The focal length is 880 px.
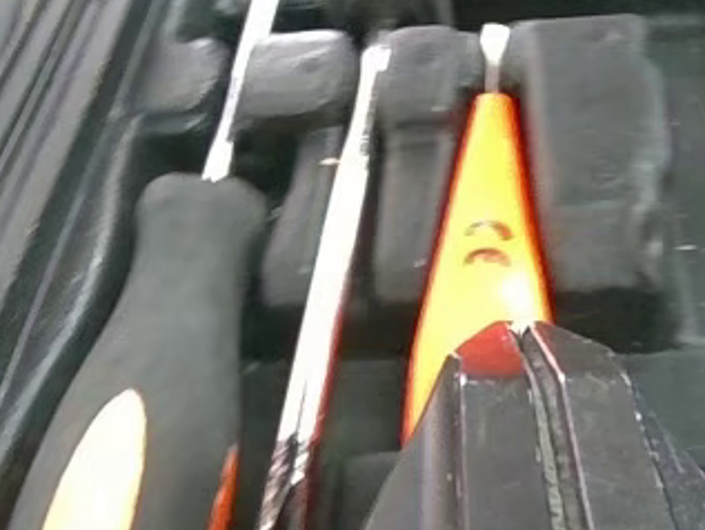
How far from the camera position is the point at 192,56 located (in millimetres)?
149

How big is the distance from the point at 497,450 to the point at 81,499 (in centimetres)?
4.5

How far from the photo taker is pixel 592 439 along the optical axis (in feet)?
0.295

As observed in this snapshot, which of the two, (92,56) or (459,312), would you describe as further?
(92,56)

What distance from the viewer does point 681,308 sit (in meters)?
0.117

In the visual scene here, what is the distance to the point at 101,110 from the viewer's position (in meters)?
0.138

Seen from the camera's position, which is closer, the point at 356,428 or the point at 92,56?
the point at 356,428

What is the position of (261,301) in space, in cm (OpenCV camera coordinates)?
(-1.2, 0.5, 12.1)

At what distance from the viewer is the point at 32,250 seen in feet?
0.394

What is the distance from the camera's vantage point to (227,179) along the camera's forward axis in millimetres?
129

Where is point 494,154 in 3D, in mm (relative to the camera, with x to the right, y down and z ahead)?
(20, -15, 124)

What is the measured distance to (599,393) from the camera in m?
0.102

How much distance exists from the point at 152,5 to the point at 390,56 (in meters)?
0.047

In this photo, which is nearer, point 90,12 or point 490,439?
point 490,439

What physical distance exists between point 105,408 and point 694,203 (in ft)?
0.289

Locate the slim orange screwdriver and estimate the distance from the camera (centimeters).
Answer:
[481,232], 11.4 centimeters

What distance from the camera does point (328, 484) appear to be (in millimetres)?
105

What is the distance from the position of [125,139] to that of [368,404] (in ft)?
0.184
